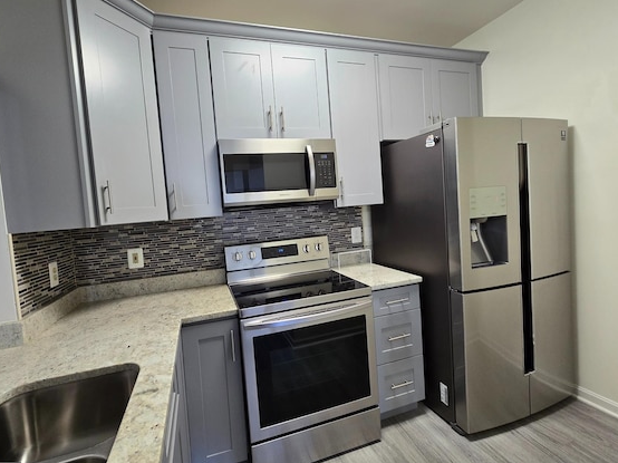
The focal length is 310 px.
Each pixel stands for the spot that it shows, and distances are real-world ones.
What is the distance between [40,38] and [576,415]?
3.36m

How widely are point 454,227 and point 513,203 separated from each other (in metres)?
0.40

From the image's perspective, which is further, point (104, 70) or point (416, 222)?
point (416, 222)

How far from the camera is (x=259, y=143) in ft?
5.68

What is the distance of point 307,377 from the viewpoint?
63.8 inches

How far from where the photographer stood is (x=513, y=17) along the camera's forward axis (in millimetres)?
2158

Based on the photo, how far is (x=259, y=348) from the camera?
151 centimetres

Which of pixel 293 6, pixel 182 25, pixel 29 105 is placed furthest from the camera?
pixel 293 6

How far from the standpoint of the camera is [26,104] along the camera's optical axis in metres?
1.15

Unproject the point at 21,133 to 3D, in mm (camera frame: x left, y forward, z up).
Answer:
(1151, 1152, 393)

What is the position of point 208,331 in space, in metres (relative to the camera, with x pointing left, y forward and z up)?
(0.48, 1.45, -0.48)

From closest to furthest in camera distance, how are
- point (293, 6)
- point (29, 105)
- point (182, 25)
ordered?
point (29, 105), point (182, 25), point (293, 6)

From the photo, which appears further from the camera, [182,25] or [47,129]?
[182,25]

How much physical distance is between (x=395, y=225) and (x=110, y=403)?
1.82m

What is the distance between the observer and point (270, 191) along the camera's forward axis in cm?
177

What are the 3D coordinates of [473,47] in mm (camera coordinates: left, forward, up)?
(-1295, 2479, 1461)

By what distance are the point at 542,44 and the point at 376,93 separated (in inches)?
42.7

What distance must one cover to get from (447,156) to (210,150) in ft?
4.28

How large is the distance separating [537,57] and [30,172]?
9.58 ft

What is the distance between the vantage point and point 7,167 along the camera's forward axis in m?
1.15

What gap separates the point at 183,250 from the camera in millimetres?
1917

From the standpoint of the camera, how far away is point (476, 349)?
5.76 ft

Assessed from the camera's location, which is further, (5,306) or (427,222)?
(427,222)
